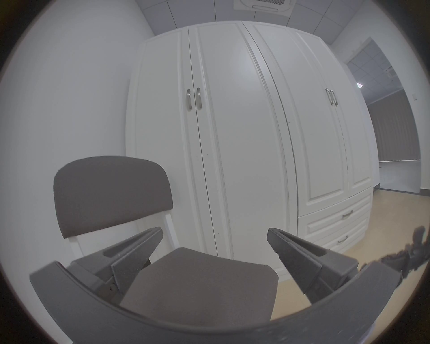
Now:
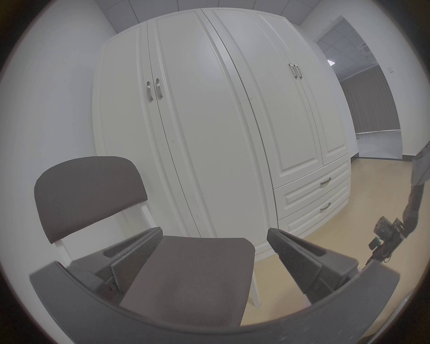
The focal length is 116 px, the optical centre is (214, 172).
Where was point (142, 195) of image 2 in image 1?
[168, 203]
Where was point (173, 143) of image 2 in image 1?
[208, 157]
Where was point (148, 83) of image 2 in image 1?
[189, 91]
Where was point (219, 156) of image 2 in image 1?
[251, 177]
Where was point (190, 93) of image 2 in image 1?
[231, 108]
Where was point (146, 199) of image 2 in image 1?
[171, 207]
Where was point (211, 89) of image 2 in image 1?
[252, 107]
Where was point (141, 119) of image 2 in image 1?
[177, 127]
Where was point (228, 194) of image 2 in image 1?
[254, 216]
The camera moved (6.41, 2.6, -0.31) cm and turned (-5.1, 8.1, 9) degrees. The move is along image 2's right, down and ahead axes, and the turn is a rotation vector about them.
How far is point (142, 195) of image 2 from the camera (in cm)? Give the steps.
Same point in image 1: (168, 203)
Lens distortion: too large to triangulate
Depth ≈ 40.2 cm
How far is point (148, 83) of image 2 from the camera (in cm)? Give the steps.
Same point in image 1: (189, 91)
Lens distortion: too large to triangulate
Depth ≈ 41.4 cm
